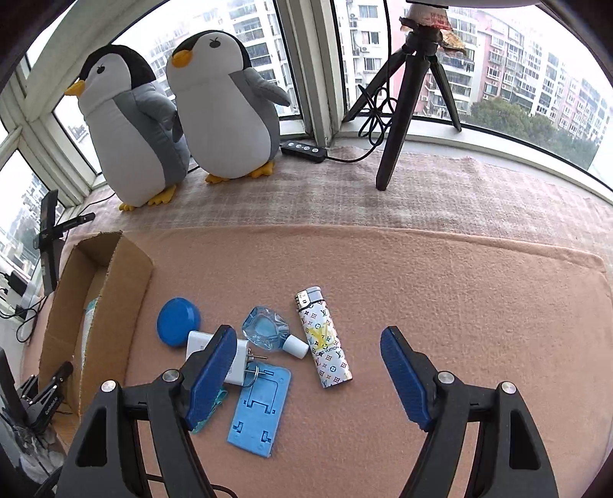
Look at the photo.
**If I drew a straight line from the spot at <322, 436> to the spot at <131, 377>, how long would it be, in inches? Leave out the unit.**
8.2

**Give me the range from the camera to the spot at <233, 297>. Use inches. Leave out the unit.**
8.4

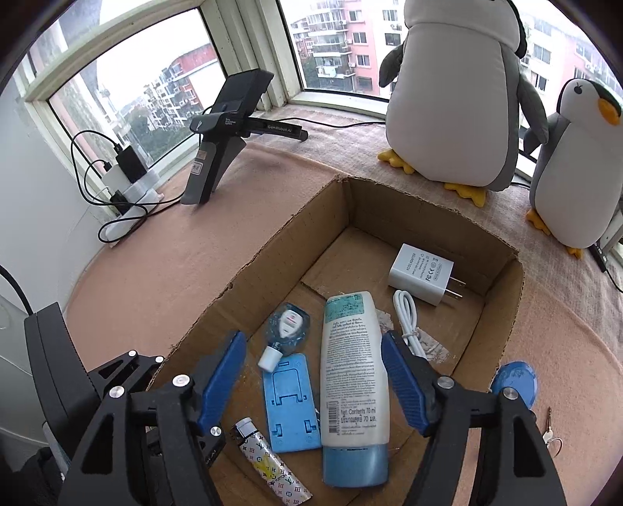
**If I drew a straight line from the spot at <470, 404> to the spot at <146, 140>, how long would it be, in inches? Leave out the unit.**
23.5

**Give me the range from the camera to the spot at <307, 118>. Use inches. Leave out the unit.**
15.9

